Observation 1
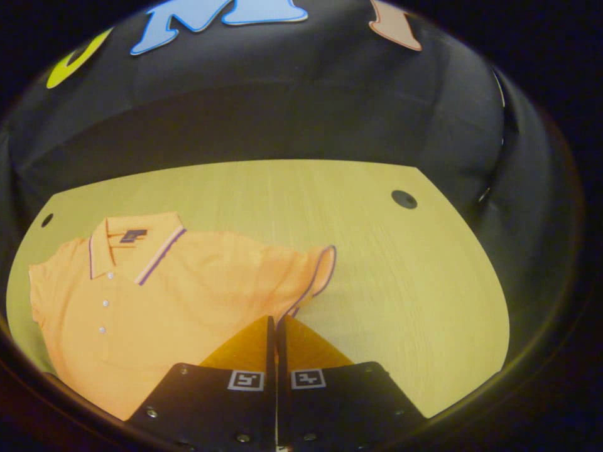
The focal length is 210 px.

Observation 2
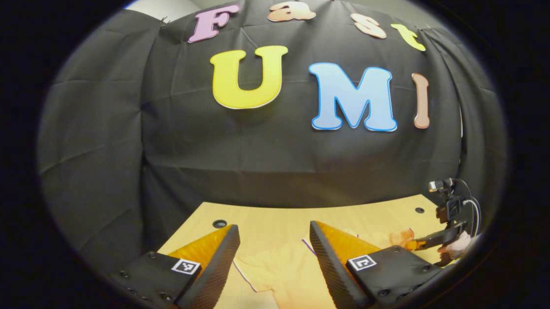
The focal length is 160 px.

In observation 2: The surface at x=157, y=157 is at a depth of 687 millimeters.
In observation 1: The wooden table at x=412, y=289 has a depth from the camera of 217 millimeters.
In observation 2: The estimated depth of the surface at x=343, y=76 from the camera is 571 millimeters.
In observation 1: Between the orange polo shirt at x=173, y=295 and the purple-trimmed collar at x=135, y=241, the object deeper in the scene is the purple-trimmed collar.
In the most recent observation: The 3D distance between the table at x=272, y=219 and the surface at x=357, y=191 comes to 385 millimeters.
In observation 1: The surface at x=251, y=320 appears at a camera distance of 178 millimeters.
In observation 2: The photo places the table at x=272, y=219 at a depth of 562 millimeters.
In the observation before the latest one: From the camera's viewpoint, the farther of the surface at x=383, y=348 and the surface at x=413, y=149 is the surface at x=413, y=149.
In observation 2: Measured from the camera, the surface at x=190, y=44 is 617 millimeters away.
